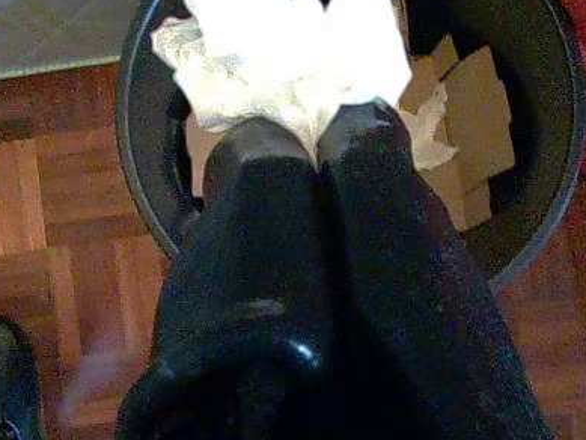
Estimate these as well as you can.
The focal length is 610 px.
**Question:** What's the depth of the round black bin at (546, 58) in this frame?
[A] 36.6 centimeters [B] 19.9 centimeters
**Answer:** A

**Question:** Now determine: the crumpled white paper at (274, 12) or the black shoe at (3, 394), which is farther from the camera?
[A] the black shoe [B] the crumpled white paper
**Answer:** A

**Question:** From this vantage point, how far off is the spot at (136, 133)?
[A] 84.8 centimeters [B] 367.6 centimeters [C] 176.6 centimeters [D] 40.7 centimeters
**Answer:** D

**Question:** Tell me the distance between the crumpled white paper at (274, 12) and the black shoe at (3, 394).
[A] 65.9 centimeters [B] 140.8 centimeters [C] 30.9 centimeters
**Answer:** A

